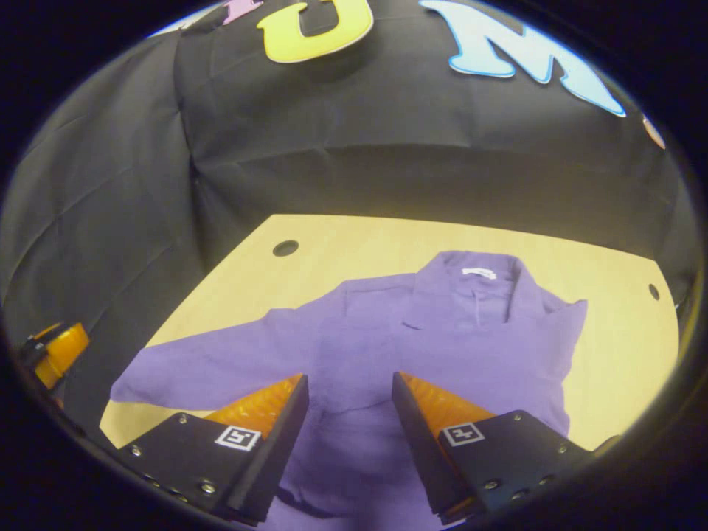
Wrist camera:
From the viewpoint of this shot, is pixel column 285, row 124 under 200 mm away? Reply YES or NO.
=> NO
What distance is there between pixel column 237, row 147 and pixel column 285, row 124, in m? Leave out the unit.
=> 0.169
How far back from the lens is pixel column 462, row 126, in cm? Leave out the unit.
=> 32.6
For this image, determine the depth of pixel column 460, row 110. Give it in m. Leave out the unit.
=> 0.304
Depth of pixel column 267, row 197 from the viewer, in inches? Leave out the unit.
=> 23.5
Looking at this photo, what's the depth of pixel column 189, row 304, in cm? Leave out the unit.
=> 35.9
